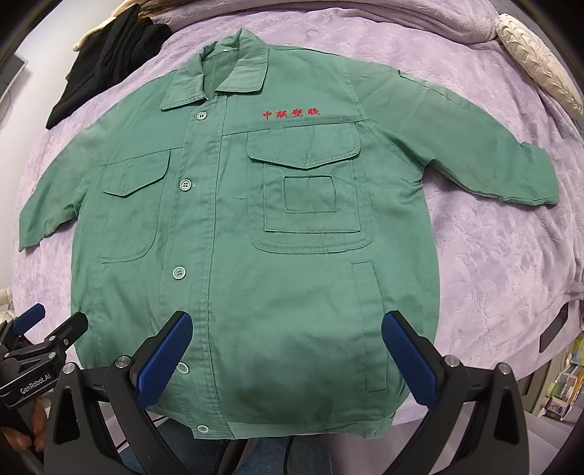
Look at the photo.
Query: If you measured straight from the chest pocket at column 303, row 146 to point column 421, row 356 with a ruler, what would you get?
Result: It's about 22.7 cm.
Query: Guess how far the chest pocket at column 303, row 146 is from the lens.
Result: Maybe 23.0 cm.
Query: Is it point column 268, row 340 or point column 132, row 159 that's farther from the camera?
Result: Point column 132, row 159 is further away.
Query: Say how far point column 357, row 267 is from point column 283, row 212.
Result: approx 9.0 cm
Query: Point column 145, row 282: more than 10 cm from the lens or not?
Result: yes
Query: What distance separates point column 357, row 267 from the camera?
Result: Around 20.5 cm.
